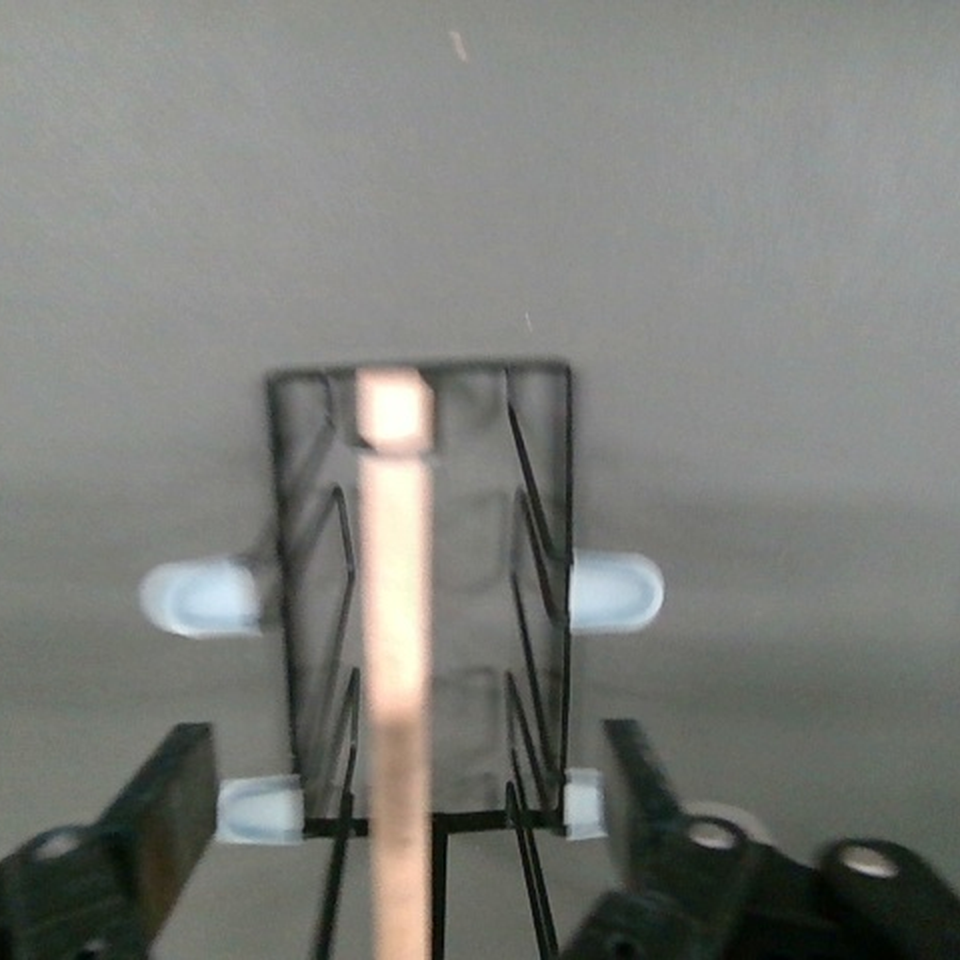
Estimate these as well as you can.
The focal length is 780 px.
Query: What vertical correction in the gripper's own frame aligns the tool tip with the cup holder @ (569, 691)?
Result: Shift 5.4 cm down.
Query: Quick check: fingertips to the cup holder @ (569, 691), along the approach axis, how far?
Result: 20.8 cm or so.
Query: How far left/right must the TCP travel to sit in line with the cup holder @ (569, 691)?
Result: Roughly 6.4 cm right.
